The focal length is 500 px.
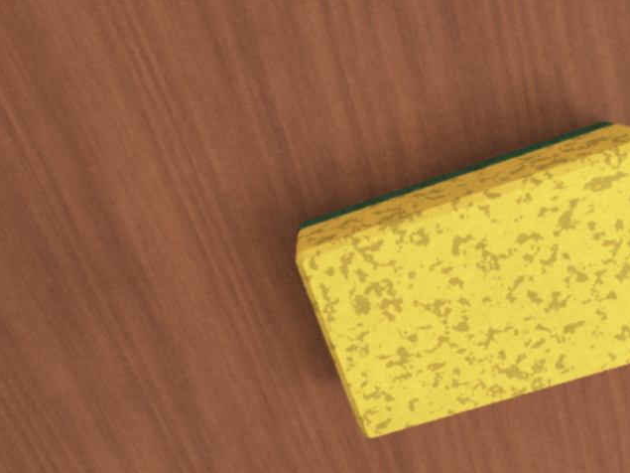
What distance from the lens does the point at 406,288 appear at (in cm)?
14.3

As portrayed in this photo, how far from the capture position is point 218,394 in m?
0.190

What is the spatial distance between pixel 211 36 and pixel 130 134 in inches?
1.56

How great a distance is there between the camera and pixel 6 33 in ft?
0.484

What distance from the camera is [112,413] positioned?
0.192m

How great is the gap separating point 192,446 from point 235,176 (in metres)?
0.110

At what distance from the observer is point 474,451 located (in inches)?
7.88

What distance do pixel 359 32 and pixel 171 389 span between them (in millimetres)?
141

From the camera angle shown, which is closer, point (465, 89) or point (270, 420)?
point (465, 89)

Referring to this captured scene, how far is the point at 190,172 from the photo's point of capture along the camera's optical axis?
0.530ft

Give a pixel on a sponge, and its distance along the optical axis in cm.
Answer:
[478,280], 14.2 cm

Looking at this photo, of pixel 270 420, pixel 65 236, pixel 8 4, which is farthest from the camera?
pixel 270 420

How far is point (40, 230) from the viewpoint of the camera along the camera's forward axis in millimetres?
167

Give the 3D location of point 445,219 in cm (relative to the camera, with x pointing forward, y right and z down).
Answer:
(13.6, 3.6, -0.5)

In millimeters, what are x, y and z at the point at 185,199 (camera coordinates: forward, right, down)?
(165, -43, -12)

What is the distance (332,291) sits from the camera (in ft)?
0.469

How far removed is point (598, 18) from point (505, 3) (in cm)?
2.9

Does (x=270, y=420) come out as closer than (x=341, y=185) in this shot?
No
